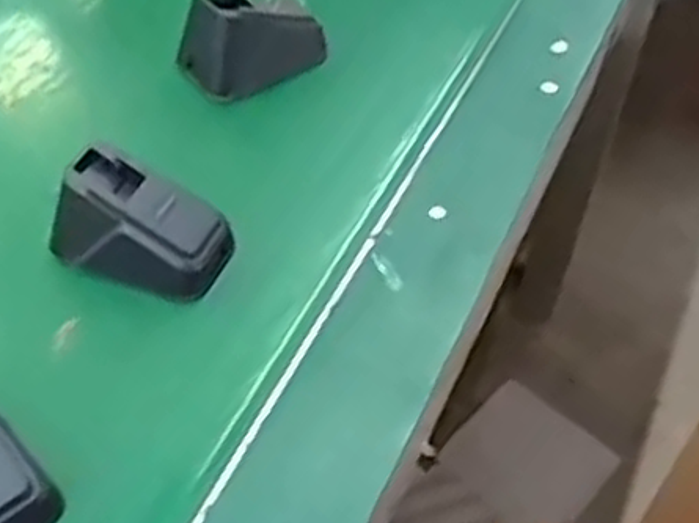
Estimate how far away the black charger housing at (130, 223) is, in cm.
40.5
